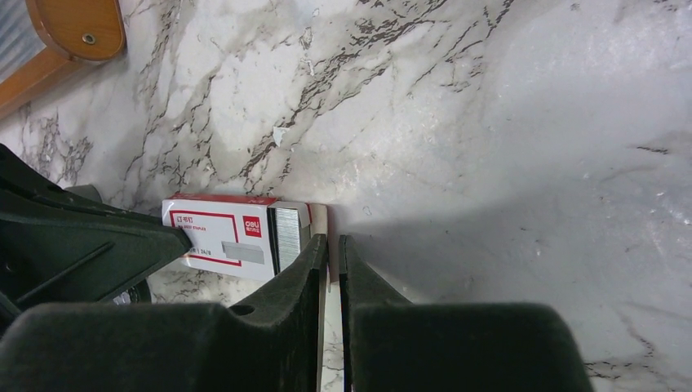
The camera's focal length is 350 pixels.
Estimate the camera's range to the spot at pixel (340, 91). Somewhere near 14.0 cm.
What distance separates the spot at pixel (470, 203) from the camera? Estimated at 12.2 cm.
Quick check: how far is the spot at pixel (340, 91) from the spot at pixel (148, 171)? They're about 15.6 cm apart.
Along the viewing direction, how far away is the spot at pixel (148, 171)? I'd say 22.8 cm.
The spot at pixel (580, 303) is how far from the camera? Approximately 11.0 cm.
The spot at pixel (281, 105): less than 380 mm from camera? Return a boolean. true
